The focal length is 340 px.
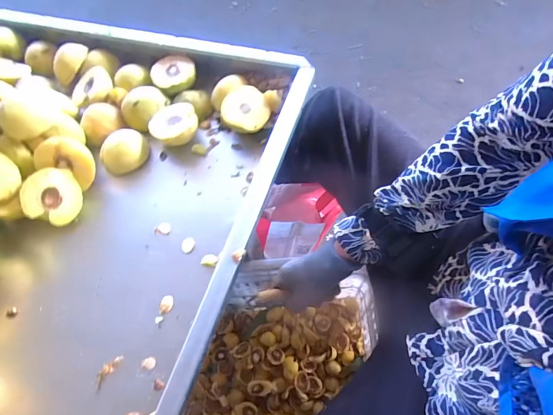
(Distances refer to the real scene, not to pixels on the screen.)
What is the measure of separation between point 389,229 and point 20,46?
2.269 feet

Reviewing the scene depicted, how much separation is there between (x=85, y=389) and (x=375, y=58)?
1.110 meters

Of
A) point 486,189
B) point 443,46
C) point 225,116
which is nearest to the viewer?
point 486,189

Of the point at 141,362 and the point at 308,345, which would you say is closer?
the point at 141,362

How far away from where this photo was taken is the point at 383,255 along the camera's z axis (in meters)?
0.405

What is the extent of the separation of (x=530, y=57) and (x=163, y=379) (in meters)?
1.309

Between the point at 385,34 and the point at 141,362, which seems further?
the point at 385,34

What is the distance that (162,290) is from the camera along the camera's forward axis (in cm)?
39.3

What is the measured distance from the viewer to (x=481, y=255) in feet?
1.115

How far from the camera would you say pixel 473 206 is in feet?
1.150

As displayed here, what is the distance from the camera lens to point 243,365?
0.653 meters

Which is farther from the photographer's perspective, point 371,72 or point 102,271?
point 371,72

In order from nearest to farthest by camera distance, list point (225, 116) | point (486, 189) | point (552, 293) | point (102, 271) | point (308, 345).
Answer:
point (552, 293)
point (486, 189)
point (102, 271)
point (225, 116)
point (308, 345)

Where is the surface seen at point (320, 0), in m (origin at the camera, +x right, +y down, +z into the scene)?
(0.153, -0.706, 1.200)

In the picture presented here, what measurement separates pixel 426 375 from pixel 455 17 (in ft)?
3.850

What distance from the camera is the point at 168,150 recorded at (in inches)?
19.70

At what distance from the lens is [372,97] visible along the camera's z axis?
1.021 metres

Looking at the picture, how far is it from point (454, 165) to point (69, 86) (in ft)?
1.919

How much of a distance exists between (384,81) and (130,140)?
82.6 cm

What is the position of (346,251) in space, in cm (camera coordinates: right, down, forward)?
(8.4, 5.3, 39.5)

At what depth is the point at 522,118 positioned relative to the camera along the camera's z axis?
280 mm

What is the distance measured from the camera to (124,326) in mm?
374

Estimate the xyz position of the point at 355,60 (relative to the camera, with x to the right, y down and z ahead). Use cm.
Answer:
(24.7, -45.5, 107.4)
